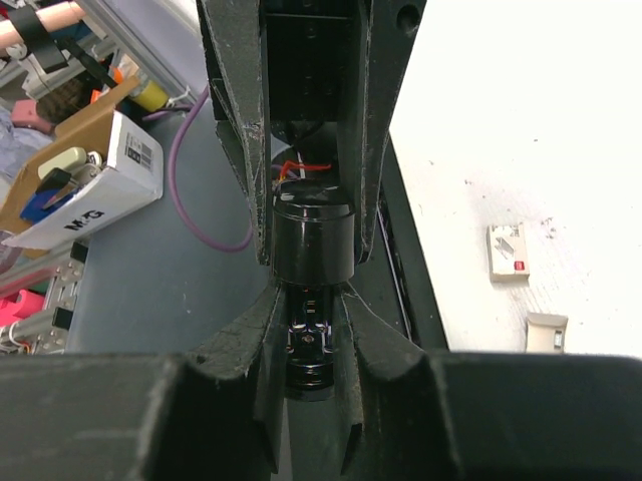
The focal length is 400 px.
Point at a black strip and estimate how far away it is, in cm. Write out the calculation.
Location: (23, 19)
Endpoints: (26, 46), (48, 32)
Size in pixels = sqrt((48 - 26)**2 + (46 - 32)**2) = 26 px
Real size ~ 4.2 cm
Depth = focal length * real size / size in pixels = 400 * 4.2 / 26 = 64.6 cm
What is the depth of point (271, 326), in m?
0.098
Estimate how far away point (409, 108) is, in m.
0.509
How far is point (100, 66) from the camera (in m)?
0.739
